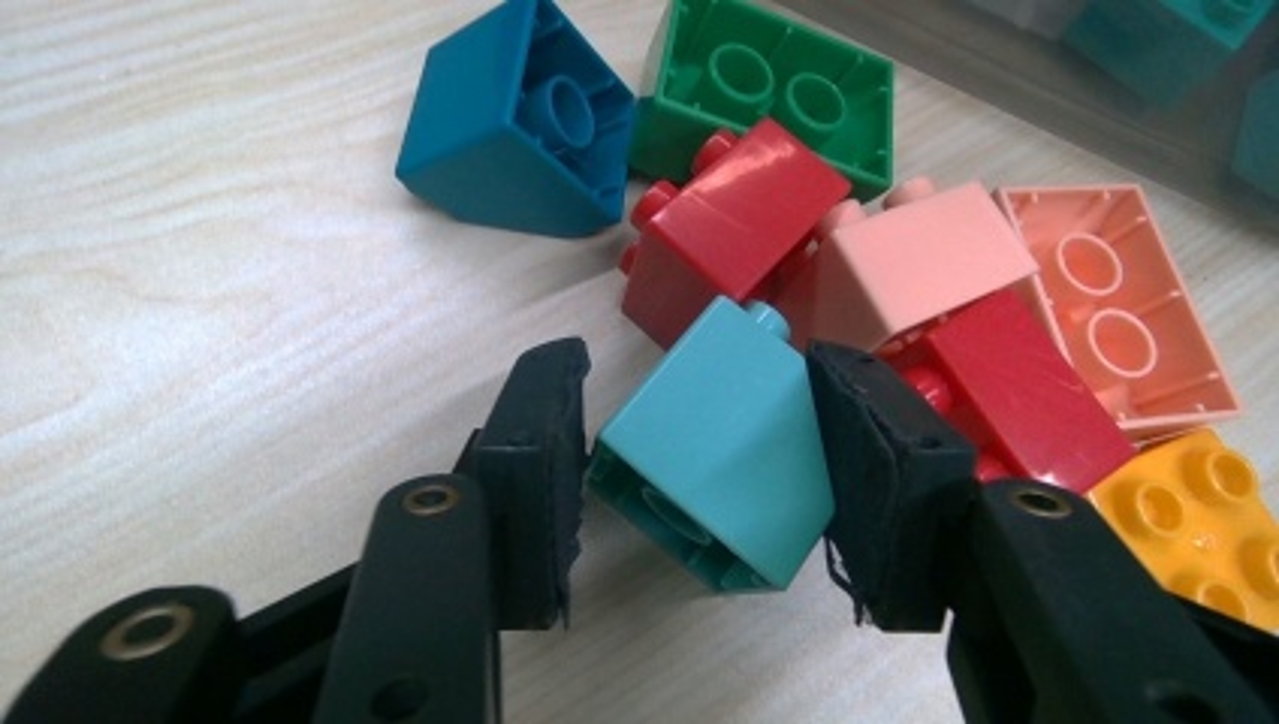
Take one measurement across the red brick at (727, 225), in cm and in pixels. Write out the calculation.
Physical size ≈ 4.3 cm
Endpoints: (634, 320), (804, 149)
Apparent size = √((804 − 634)² + (320 − 149)²) = 241 px
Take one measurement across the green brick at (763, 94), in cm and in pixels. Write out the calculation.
Physical size ≈ 4.8 cm
Endpoints: (647, 84), (890, 107)
Apparent size = √((890 − 647)² + (107 − 84)²) = 244 px
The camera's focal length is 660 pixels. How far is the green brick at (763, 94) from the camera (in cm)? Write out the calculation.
Depth = focal length × physical size ÷ apparent size = 660 × 4.8 ÷ 244 = 13.0 cm
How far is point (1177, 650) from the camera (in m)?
0.050
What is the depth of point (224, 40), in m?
0.139
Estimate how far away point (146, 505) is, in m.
0.106
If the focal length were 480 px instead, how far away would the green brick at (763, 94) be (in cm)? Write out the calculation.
Depth = focal length × physical size ÷ apparent size = 480 × 4.8 ÷ 244 = 9.4 cm
